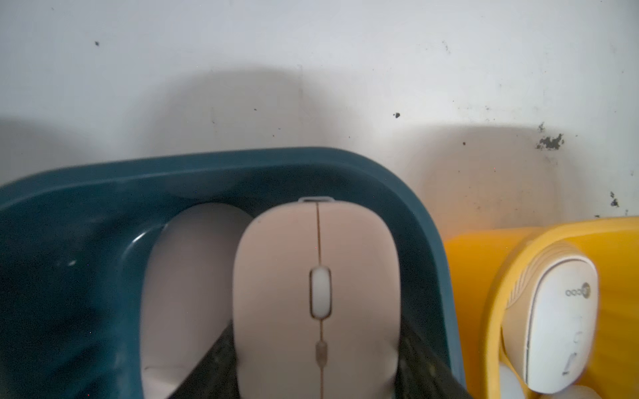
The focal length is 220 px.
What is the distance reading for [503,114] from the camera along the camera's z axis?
173mm

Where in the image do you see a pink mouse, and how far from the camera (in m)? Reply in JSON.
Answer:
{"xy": [316, 293], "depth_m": 0.070}

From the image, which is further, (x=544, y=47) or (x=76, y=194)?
(x=544, y=47)

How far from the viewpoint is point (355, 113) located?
0.150m

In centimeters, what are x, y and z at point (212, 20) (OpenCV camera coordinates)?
(-6.4, -9.9, 13.6)

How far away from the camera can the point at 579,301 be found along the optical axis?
0.137 m

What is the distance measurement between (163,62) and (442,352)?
19.4 cm

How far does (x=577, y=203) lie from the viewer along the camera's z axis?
0.182 metres

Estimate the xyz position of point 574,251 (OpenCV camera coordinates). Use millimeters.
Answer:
(163, 34, 142)

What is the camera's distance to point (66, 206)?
6.8 cm

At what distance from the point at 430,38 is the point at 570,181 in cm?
15.8

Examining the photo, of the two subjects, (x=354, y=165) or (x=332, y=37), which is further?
(x=332, y=37)

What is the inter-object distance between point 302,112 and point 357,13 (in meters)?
0.078

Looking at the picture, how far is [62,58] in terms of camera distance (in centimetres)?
12.0

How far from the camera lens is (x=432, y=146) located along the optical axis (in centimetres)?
15.9

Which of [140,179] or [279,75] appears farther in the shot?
[279,75]

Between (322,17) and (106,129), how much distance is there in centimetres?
14.5

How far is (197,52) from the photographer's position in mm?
133
